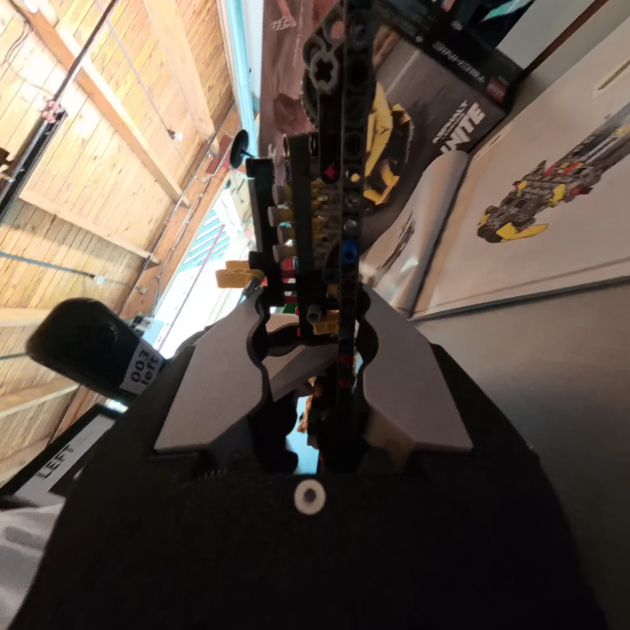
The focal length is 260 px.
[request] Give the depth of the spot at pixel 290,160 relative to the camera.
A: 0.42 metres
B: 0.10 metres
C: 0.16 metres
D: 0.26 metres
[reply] B
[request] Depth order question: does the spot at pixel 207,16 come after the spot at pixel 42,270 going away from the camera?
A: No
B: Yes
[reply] B
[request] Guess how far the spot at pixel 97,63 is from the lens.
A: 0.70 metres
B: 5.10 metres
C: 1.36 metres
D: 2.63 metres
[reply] D
